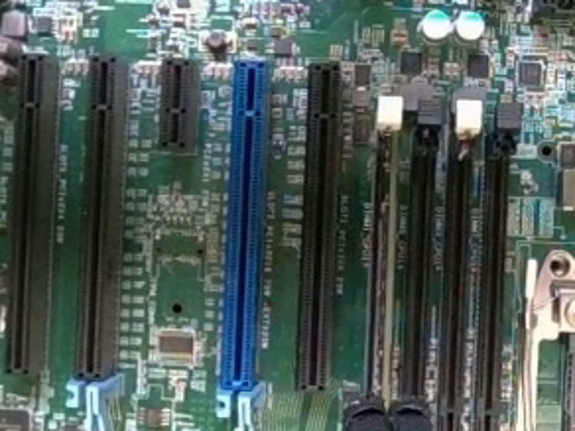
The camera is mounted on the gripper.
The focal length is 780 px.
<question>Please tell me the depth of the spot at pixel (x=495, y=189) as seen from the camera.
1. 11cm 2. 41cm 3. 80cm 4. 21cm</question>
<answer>4</answer>
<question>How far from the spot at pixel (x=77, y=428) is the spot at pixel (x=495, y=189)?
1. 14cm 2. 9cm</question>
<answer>1</answer>
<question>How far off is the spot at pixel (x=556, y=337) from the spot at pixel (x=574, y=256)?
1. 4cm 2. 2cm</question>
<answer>2</answer>
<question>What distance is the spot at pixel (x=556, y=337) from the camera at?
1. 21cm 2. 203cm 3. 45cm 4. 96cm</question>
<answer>1</answer>
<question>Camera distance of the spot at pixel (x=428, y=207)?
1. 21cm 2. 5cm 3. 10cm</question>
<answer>1</answer>
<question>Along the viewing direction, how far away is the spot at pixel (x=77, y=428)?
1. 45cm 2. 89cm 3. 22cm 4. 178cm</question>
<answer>3</answer>
